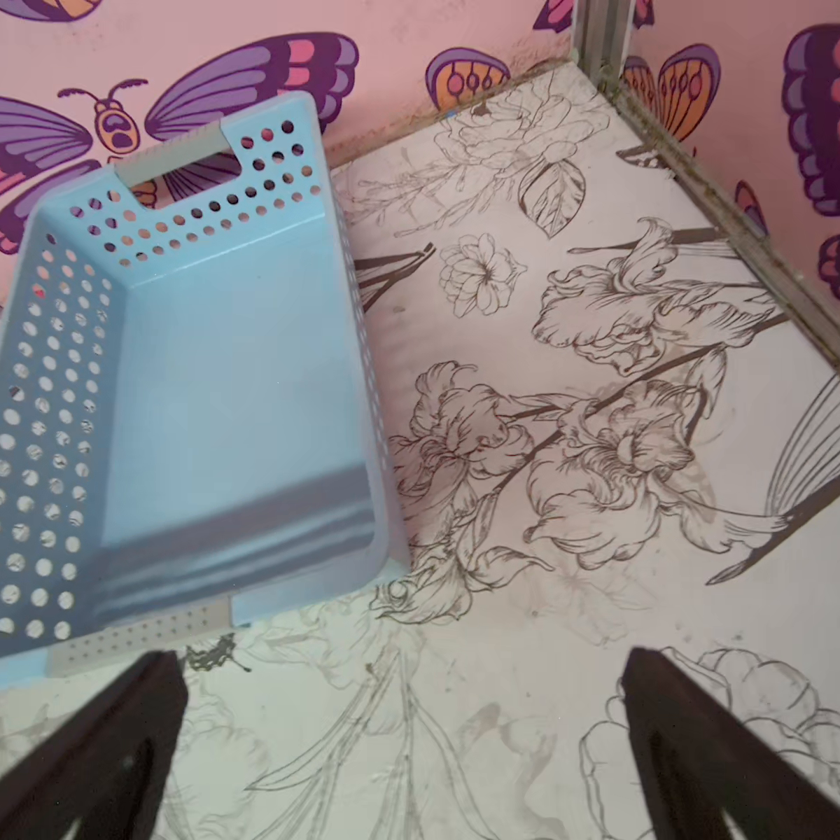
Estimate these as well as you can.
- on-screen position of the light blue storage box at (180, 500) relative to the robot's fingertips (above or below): above
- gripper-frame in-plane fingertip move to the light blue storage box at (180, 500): left by 14.0 centimetres, then down by 9.1 centimetres
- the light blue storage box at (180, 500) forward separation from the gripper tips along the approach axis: 18.0 centimetres
